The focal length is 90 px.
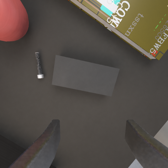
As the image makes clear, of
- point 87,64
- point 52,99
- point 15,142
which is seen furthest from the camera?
point 15,142

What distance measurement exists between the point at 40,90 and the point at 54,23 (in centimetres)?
10.7

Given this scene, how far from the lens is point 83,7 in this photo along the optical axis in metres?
0.127

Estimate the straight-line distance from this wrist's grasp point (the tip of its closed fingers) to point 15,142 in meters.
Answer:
0.188

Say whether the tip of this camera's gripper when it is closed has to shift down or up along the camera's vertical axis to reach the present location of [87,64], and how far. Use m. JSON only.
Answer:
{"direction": "up", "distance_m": 0.073}

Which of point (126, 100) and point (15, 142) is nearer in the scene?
point (126, 100)

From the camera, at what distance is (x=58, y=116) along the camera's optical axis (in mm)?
175

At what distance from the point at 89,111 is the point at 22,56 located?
145mm

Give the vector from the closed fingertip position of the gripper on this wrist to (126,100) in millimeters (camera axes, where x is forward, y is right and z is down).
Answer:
(75, 68, -16)

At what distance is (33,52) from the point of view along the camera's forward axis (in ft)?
0.482

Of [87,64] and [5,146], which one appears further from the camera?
[5,146]

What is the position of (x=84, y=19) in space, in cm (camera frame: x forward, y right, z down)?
(13.6, 0.0, -9.4)

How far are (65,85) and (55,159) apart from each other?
0.175m

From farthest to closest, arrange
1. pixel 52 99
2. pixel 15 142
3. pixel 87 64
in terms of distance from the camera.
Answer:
pixel 15 142, pixel 52 99, pixel 87 64

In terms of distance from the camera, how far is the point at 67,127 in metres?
0.180

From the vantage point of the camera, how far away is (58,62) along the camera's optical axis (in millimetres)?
130

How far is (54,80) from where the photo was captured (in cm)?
13.6

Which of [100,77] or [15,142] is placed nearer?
[100,77]

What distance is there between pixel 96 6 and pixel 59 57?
0.261 feet

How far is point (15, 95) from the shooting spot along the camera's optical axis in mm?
164

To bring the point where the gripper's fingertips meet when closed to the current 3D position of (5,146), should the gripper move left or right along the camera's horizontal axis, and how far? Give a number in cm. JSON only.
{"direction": "left", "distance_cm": 15.5}

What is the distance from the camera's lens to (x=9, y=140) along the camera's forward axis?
0.609 feet

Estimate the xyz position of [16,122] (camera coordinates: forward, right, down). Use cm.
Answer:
(17.7, -12.7, 7.2)

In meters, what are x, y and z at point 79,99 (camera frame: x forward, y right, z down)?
(0.166, -0.007, 0.027)

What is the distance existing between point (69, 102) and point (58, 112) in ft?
0.095

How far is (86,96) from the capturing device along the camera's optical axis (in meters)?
0.165

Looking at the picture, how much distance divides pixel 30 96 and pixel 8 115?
60 millimetres
